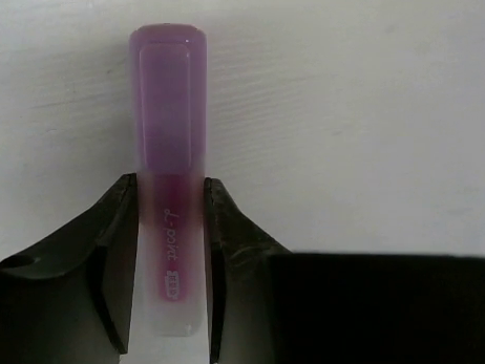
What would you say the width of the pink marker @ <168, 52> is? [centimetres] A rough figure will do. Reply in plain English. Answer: A grasp on the pink marker @ <168, 52> requires a jaw opening of about 2 cm.
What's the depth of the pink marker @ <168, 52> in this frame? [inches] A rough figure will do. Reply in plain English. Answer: The camera sees the pink marker @ <168, 52> at a depth of 5 in.
